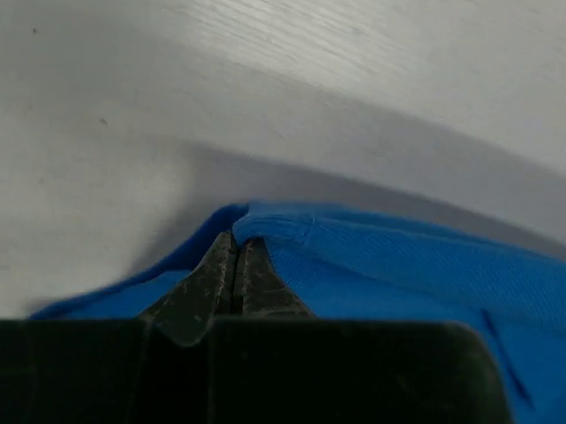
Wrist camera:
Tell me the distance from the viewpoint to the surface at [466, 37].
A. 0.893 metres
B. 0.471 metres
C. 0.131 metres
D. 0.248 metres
D
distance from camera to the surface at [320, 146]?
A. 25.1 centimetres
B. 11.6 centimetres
A
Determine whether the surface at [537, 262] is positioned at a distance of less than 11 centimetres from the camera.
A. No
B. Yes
A
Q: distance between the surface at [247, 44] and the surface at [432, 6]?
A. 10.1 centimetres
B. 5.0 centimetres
A
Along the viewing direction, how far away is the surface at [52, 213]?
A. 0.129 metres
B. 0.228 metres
B
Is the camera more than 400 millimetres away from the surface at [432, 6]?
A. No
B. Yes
A
